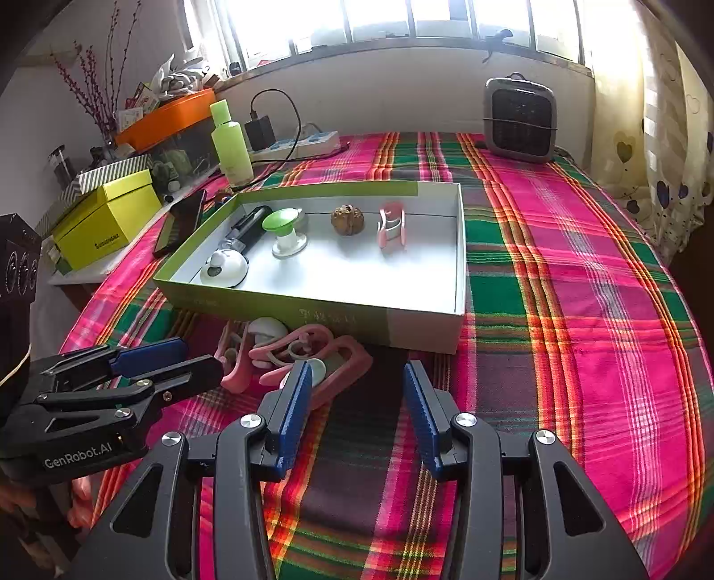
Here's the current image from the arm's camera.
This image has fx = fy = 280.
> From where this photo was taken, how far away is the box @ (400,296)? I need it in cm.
18.2 centimeters.
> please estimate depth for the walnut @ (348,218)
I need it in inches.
8.8 inches.
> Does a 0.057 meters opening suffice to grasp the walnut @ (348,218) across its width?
Yes.
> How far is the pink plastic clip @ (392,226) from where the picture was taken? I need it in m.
0.220 meters.
